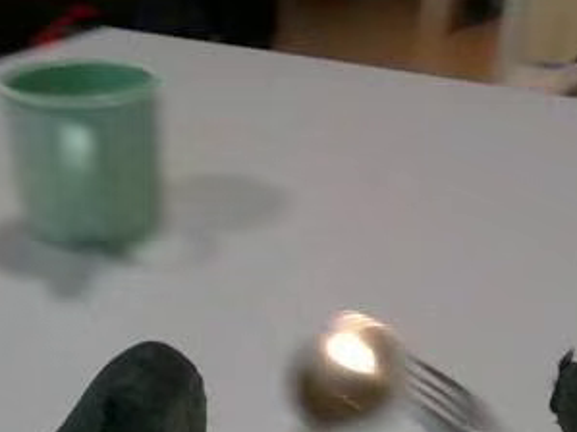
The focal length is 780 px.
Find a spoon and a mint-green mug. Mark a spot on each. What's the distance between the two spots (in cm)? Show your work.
Spoon: pixel (348, 373), depth ≈ 28.6 cm
Mint-green mug: pixel (82, 116), depth ≈ 34.8 cm
Gap in the image plane ≈ 16.2 cm
Depth gap = 34.8 − 28.6 = 6.2 cm
Total distance = √(gap in the image plane² + depth gap²) = √(16.2² + 6.2²) = 17.3 cm
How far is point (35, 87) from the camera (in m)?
0.401
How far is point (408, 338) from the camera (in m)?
0.332
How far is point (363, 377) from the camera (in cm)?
28.5
